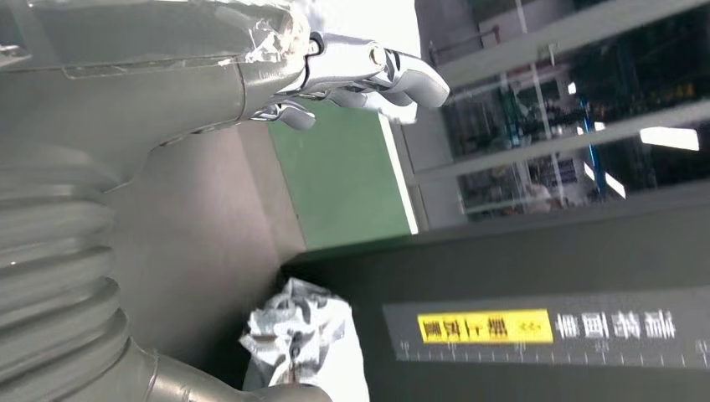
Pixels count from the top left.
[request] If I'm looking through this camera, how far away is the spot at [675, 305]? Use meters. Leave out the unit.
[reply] 0.199
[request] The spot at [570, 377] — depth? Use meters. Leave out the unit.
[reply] 0.232
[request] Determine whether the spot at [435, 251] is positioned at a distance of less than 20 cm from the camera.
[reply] no
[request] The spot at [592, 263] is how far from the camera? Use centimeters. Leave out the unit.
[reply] 21.3
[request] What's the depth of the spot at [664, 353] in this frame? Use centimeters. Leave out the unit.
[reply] 20.6
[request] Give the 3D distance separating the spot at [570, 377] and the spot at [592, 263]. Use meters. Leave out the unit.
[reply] 0.079
